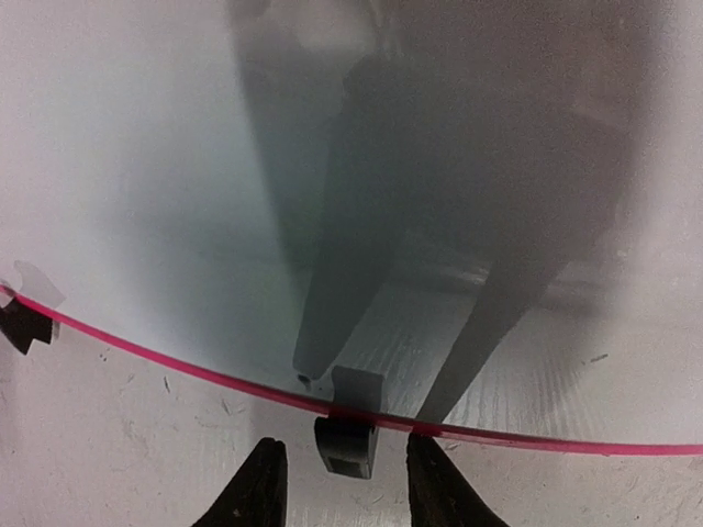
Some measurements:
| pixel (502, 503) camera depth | 10.5 centimeters |
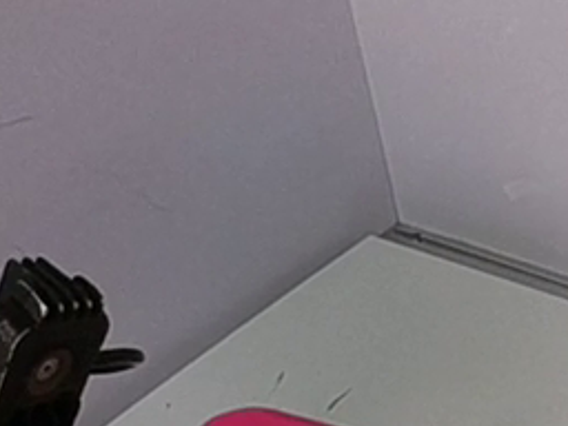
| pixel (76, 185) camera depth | 59.7 centimeters |
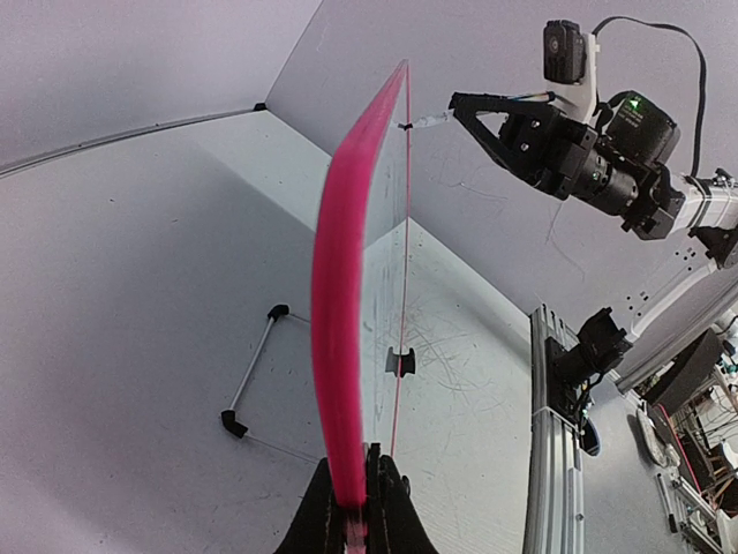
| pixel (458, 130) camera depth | 69.2 centimeters |
